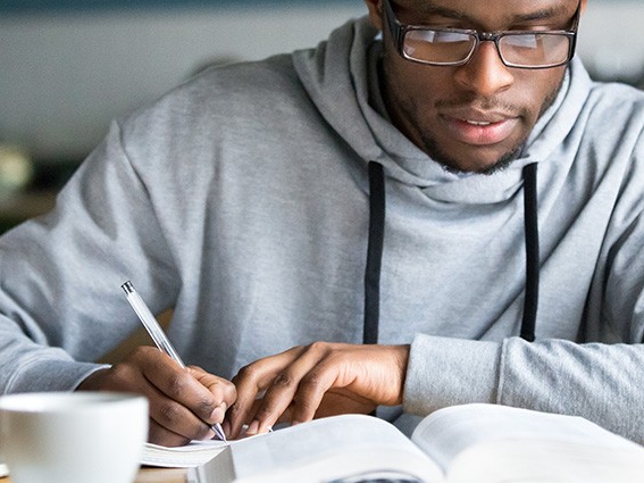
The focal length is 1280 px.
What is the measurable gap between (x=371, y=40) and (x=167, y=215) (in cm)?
33

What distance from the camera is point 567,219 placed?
1.41 m

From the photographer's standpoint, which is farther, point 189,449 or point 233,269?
point 233,269

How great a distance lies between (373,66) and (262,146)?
164 millimetres

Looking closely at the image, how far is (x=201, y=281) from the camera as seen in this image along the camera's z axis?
1.46 metres

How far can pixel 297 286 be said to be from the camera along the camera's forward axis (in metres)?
1.43

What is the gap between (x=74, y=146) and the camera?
4.95 m

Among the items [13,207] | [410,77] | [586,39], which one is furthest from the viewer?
[586,39]

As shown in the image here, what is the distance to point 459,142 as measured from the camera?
1330mm

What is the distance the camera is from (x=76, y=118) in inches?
202

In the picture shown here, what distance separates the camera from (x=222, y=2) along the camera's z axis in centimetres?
506

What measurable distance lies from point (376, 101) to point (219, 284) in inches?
10.8

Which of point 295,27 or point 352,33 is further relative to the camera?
point 295,27

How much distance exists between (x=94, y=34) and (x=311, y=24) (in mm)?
870

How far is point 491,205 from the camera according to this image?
1.42 metres

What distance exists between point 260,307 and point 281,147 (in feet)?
0.61

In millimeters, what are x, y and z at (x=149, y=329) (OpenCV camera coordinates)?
(-148, 75, 1098)

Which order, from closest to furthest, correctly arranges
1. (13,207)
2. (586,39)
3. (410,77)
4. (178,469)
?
1. (178,469)
2. (410,77)
3. (13,207)
4. (586,39)

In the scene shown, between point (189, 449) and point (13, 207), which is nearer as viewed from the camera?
point (189, 449)

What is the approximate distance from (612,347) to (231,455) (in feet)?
1.33

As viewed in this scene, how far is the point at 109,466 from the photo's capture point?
2.22 feet

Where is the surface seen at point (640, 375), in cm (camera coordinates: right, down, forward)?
(27, 11, 109)

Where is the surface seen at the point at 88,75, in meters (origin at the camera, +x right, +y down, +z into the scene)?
(-0.94, -0.67, 5.12)
